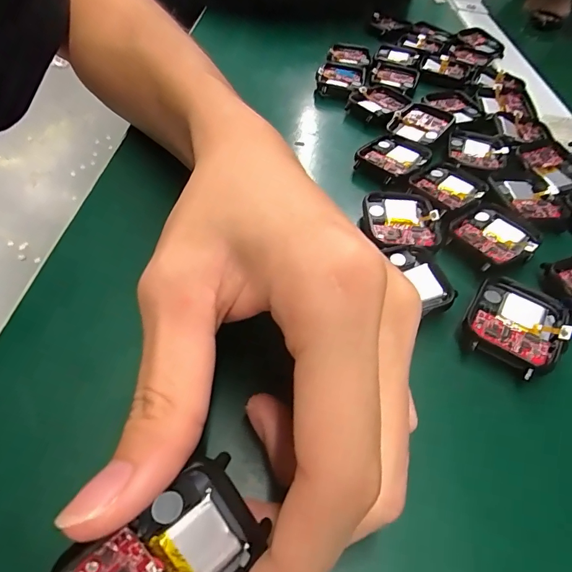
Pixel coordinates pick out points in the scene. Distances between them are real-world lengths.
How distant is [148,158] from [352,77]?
0.18m

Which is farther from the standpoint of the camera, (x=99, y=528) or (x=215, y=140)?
(x=215, y=140)

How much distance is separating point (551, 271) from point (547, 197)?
0.07 m

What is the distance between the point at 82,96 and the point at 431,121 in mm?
1617

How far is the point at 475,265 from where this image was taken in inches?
7.78

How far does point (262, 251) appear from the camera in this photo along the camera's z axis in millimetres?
108

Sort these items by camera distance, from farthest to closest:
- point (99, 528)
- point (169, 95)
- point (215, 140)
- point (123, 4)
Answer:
point (123, 4)
point (169, 95)
point (215, 140)
point (99, 528)

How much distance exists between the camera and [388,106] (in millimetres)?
292

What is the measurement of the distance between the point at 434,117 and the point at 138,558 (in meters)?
0.30

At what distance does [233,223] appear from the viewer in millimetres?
117

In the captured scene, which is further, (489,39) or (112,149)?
(112,149)

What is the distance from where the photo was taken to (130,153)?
256mm

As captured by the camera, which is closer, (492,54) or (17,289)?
(492,54)

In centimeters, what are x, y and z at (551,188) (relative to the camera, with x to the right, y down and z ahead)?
(15.6, -5.7, 23.4)

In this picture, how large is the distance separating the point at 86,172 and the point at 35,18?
4.570 feet

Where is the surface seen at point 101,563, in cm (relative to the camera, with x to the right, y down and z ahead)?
(-4.1, 6.2, 8.9)

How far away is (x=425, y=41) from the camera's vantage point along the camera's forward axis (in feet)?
1.27

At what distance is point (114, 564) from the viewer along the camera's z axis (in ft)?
0.29

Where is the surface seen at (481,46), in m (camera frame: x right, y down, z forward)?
(0.192, -0.235, 0.389)

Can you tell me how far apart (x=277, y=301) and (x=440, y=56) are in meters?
0.36

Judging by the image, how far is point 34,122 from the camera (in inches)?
60.28

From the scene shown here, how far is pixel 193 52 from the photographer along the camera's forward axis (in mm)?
223

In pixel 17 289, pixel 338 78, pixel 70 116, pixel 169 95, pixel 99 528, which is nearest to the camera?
pixel 99 528
